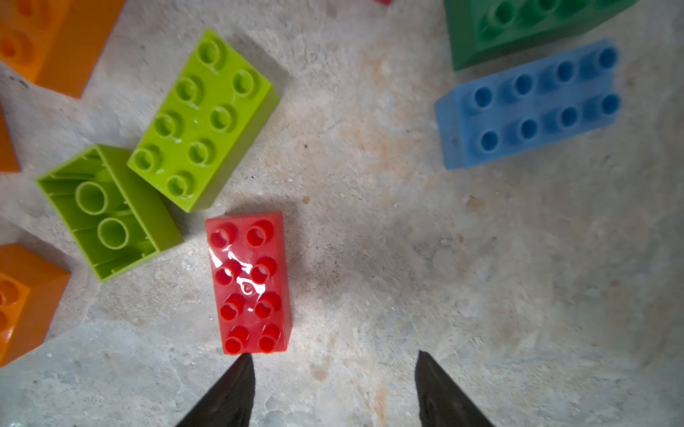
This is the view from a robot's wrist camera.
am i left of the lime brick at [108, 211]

No.

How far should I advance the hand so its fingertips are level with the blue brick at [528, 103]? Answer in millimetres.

50 millimetres.

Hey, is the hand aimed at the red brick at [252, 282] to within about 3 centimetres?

No.

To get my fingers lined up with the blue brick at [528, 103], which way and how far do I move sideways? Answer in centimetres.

Right 8.2 centimetres.

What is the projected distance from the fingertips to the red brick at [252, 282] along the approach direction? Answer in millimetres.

25 millimetres.

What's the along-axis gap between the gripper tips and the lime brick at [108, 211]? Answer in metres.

0.035 metres.

